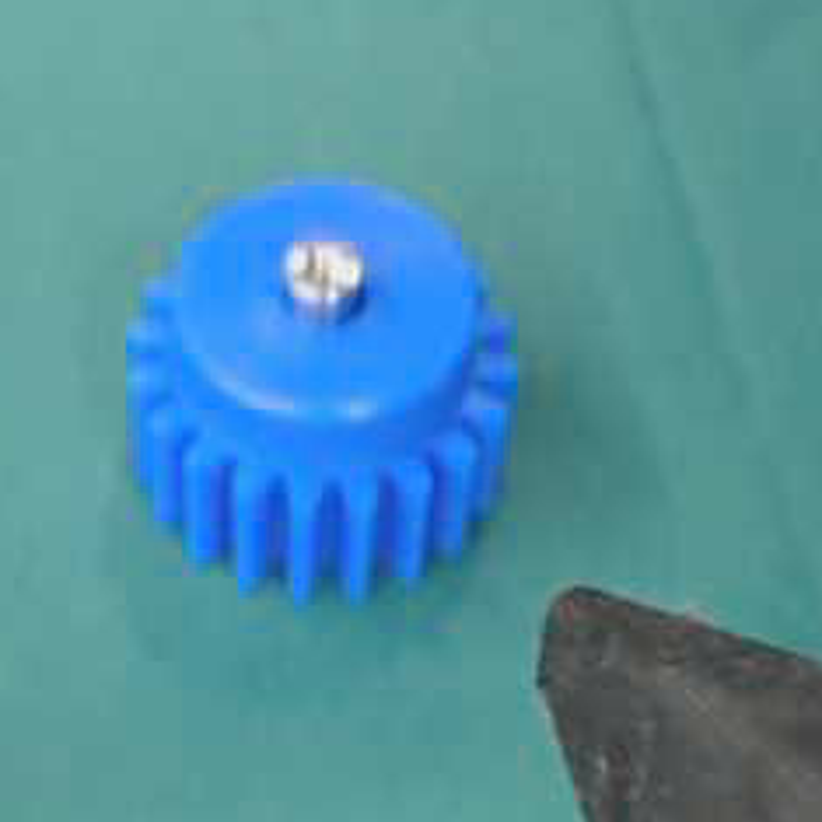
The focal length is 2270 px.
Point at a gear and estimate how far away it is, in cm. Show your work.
Position in the image: (320, 355)
Endpoints: (321, 183), (321, 575)
Apparent size = 575 - 183 = 392 px
True size ≈ 6.5 cm
Distance from the camera = focal length × true size / apparent size = 2270 × 6.5 / 392 = 37.6 cm
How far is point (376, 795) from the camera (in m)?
0.364
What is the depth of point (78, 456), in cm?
40.0
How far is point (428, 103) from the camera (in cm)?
44.6
